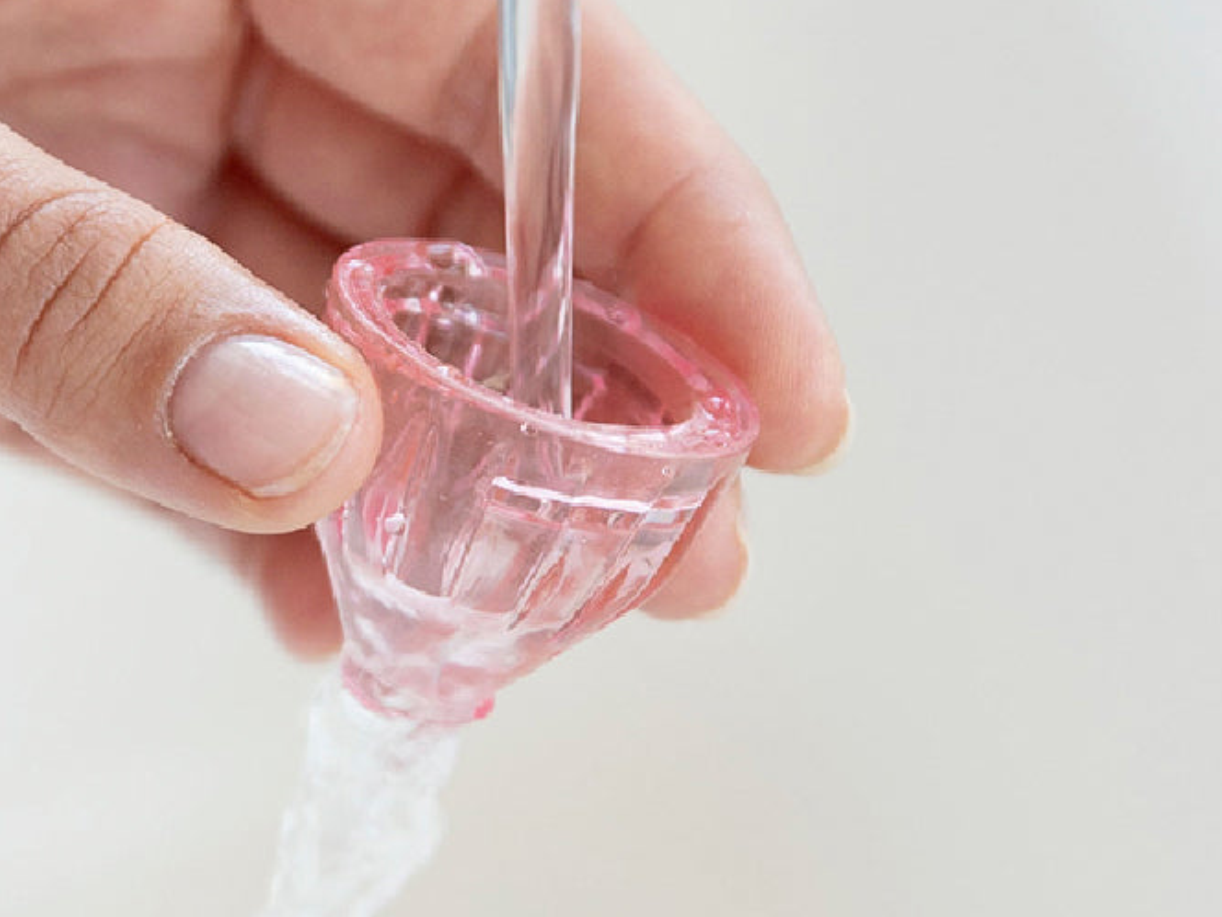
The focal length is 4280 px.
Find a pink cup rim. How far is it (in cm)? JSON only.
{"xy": [687, 361], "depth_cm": 37.3}
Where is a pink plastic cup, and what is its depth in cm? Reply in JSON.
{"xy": [507, 481], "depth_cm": 34.1}
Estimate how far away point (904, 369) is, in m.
0.493
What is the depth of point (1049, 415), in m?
0.467
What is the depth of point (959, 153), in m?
0.490
